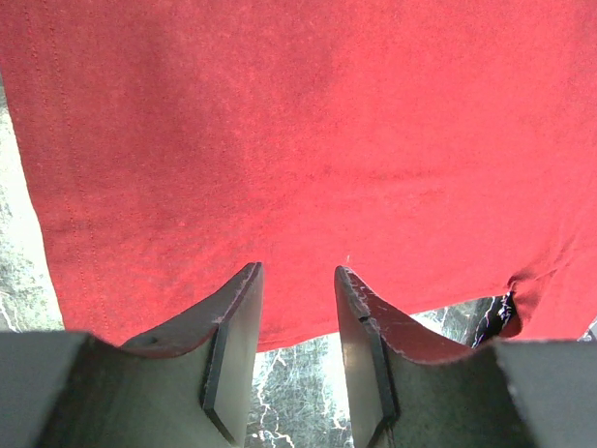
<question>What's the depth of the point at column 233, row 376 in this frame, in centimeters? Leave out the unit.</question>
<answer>9.1</answer>
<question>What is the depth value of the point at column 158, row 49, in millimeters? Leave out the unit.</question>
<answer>171</answer>
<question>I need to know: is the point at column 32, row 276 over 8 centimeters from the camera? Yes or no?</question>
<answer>Yes.</answer>
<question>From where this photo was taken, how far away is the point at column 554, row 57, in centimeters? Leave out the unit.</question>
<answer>26.6</answer>
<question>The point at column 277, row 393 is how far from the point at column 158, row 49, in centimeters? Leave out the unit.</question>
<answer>24.5</answer>
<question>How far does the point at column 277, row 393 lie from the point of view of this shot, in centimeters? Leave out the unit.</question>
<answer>28.9</answer>
